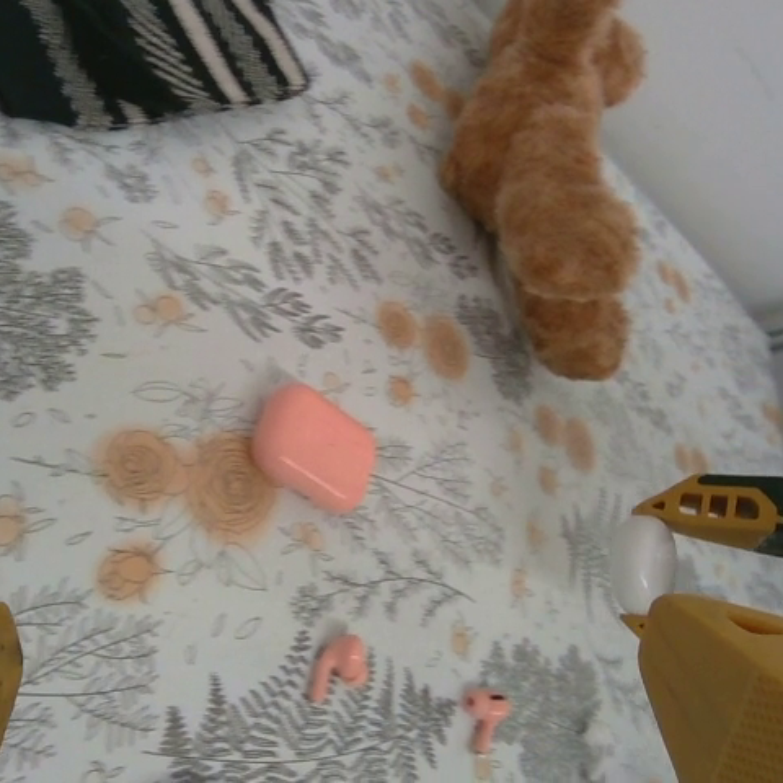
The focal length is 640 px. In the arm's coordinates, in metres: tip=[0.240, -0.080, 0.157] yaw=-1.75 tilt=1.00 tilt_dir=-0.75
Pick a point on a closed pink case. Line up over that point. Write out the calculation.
Closed pink case: pixel (312, 447)
Where the gripper would land: (25, 627)
Offset right in the image ≈ 0.102 m
Offset up in the image ≈ 0.071 m
Image right, in the arm's axes = (cos(yaw), sin(yaw)) = (cos(-1.75), sin(-1.75)) = (-0.178, -0.984)
Image up, in the arm's axes = (-sin(yaw), cos(yaw)) = (0.984, -0.178)
Move = offset right × image right + offset up × image up = 0.102 × (-0.178, -0.984) + 0.071 × (0.984, -0.178) = (0.052, -0.113) m
Target = tip + move = (0.240, -0.080) + (0.052, -0.113) = (0.292, -0.193) m
Distance to move = √(0.052² + (-0.113)²) = 0.124 m
Lined up already (within 0.02 m)? 0.124 ≥ 0.02, so no
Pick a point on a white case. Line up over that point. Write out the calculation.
White case: pixel (643, 565)
Where the gripper would land: (25, 627)
Offset right in the image ≈ 0.253 m
Offset up in the image ≈ 0.024 m
Image right, in the arm's axes = (cos(yaw), sin(yaw)) = (cos(-1.75), sin(-1.75)) = (-0.178, -0.984)
Image up, in the arm's axes = (-sin(yaw), cos(yaw)) = (0.984, -0.178)
Move = offset right × image right + offset up × image up = 0.253 × (-0.178, -0.984) + 0.024 × (0.984, -0.178) = (-0.021, -0.253) m
Target = tip + move = (0.240, -0.080) + (-0.021, -0.253) = (0.219, -0.333) m
Distance to move = √((-0.021)² + (-0.253)²) = 0.254 m
Lined up already (within 0.02 m)? 0.254 ≥ 0.02, so no
